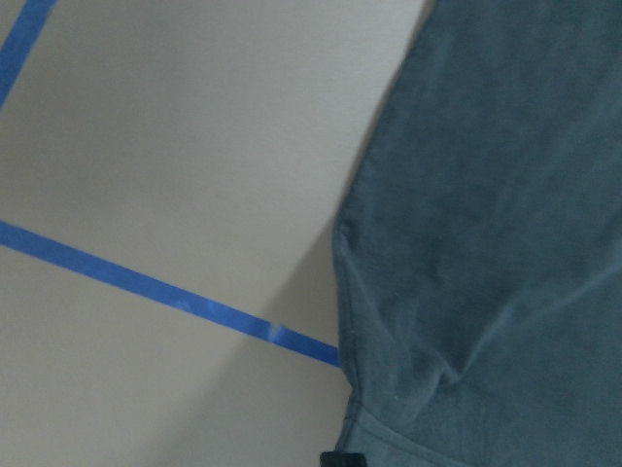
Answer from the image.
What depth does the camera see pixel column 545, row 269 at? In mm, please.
Roughly 261 millimetres from the viewpoint.
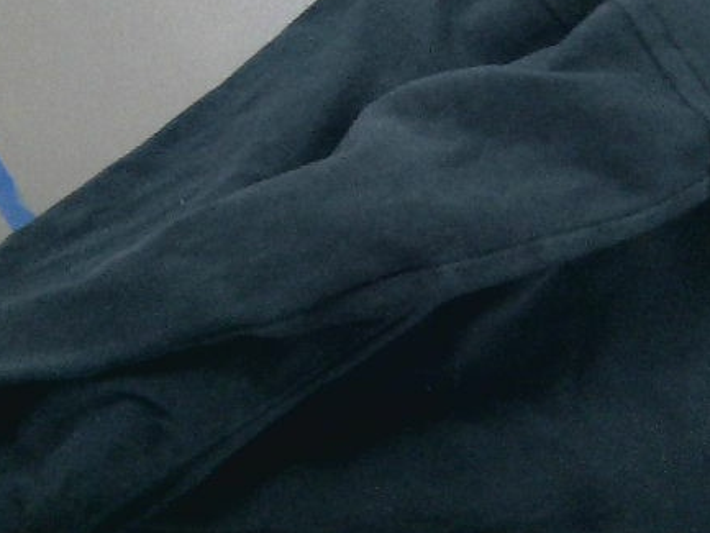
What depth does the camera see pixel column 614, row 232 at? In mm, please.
Roughly 191 millimetres from the viewpoint.
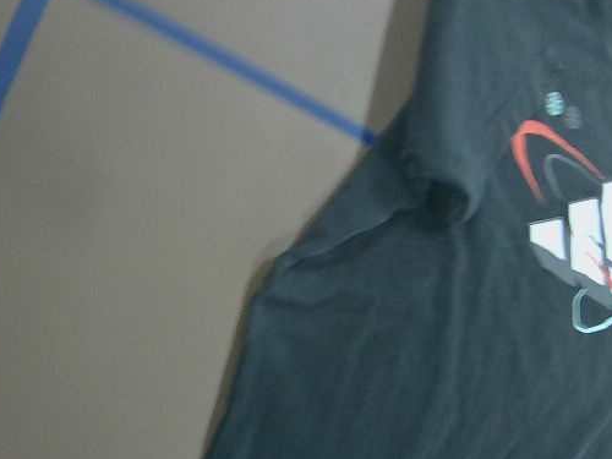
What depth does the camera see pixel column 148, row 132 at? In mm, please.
Roughly 262 millimetres from the viewpoint.
